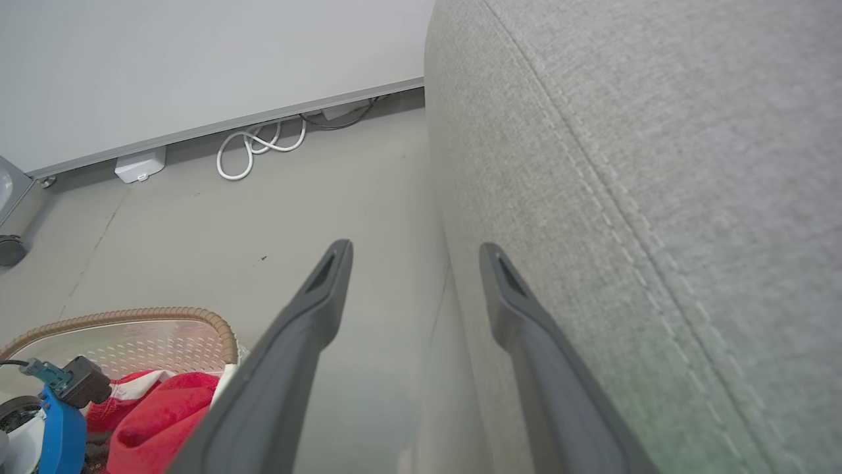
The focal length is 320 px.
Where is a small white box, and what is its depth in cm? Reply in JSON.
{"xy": [139, 165], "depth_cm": 67.6}
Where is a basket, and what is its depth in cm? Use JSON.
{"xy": [179, 340], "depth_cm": 33.0}
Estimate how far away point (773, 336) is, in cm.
6.5
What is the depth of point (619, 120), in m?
0.108
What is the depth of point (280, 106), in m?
0.634
